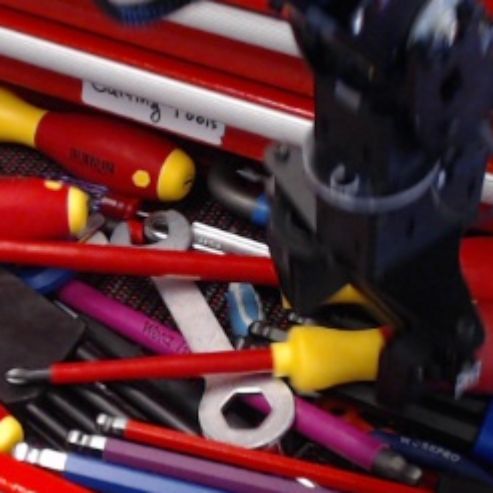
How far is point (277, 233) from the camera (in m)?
0.426
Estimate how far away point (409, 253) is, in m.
0.386
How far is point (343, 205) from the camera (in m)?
0.355
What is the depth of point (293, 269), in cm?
43.7
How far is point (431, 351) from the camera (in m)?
0.390
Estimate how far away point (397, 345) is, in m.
0.400
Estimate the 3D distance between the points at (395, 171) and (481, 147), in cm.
3.9
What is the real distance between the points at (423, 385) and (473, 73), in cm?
12.5
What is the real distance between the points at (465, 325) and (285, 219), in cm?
7.8
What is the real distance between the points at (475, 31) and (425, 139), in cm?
3.2
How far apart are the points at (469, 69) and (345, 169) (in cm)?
5.3
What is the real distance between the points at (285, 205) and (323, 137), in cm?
7.4
